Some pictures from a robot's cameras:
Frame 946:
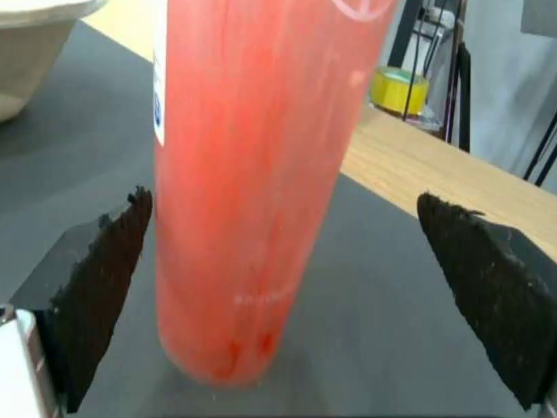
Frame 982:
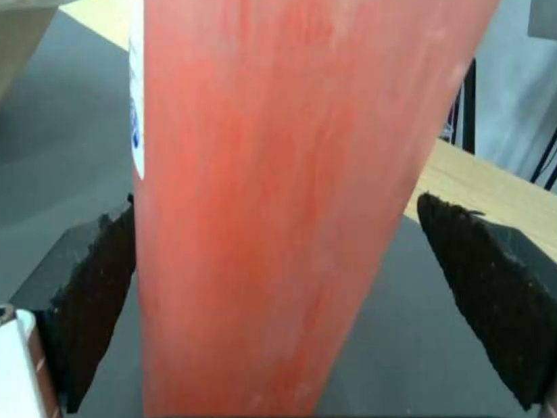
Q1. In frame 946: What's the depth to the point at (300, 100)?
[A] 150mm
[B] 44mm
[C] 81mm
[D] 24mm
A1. C

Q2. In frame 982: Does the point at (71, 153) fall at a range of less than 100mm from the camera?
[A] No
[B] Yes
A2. A

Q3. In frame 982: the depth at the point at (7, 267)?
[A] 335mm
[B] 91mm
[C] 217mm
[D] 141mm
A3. D

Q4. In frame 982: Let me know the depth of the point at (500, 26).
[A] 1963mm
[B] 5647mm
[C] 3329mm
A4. A

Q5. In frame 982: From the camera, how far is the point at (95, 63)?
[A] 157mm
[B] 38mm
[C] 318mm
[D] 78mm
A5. C

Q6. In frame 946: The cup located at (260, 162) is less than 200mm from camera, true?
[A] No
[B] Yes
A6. B

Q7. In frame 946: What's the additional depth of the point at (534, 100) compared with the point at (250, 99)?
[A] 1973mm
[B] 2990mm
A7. A

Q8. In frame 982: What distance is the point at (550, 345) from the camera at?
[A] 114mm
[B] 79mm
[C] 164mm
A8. B

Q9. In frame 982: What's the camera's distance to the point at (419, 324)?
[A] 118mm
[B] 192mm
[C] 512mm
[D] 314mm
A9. B

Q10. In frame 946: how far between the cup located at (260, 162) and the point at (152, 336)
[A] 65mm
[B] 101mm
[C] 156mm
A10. B

